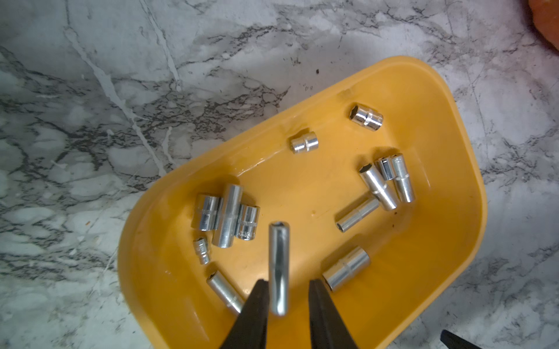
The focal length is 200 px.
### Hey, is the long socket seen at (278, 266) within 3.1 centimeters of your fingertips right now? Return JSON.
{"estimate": true}

